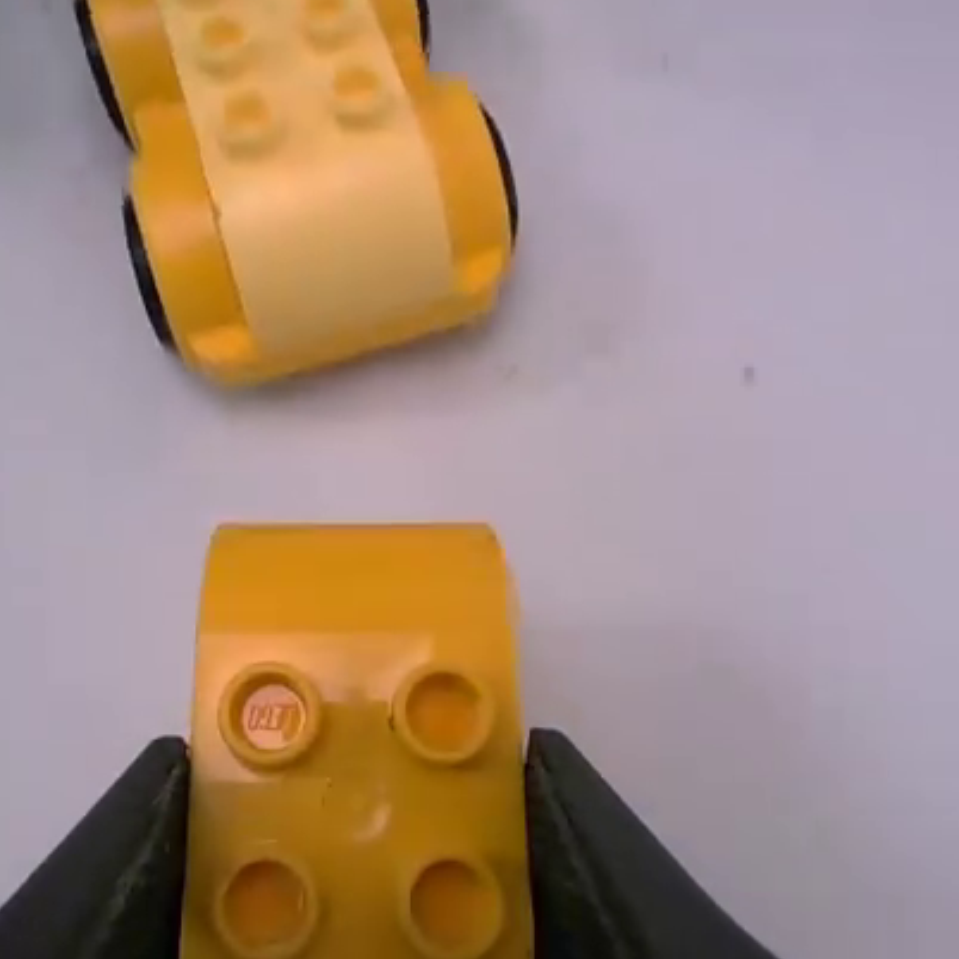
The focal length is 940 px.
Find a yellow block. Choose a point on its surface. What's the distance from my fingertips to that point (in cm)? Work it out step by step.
Where the fingertips would meet: at (362, 788), depth ≈ 9.5 cm
Yellow block: at (356, 797), depth ≈ 8.5 cm
Ahead = object depth - fingertip depth = 8.5 - 9.5 = -1.0 cm
Right of the fingertips ≈ -0.1 cm
Down from the fingertips ≈ -0.3 cm
Total distance = √(ahead² + right² + down²) = √((-1.0)² + (-0.1)² + (-0.3)²) = 1.0 cm
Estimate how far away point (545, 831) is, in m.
0.081
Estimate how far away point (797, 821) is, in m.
0.130
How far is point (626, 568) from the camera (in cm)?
14.6
